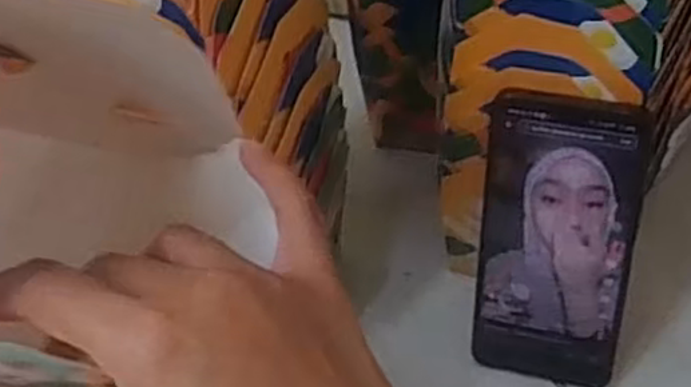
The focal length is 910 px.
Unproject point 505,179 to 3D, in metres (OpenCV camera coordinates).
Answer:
(0.081, -0.007, 0.460)

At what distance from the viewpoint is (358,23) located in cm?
59.3

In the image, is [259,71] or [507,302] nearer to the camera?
[259,71]

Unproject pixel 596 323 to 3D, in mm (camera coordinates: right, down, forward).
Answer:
(133, 69, 483)

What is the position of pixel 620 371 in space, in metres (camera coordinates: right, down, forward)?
(0.154, 0.099, 0.511)

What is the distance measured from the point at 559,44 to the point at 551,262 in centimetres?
11.8

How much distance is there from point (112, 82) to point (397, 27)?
0.29 m

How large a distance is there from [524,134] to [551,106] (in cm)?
1.9

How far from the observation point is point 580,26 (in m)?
0.41

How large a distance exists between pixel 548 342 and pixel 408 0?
0.22 meters

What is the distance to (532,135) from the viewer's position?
0.44 metres

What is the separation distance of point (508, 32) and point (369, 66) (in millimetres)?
190

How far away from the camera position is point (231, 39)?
0.38 m

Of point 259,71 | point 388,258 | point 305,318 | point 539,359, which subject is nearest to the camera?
point 305,318

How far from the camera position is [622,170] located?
43.9 cm

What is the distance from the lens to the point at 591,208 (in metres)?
0.45

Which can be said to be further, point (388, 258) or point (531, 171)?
point (388, 258)

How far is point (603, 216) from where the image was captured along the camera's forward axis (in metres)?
0.45

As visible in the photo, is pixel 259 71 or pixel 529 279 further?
pixel 529 279

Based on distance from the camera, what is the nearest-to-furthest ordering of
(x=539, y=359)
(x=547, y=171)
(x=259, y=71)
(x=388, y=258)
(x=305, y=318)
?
(x=305, y=318) < (x=259, y=71) < (x=547, y=171) < (x=539, y=359) < (x=388, y=258)

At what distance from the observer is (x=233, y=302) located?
0.23 metres

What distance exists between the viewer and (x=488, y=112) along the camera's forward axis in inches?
17.83
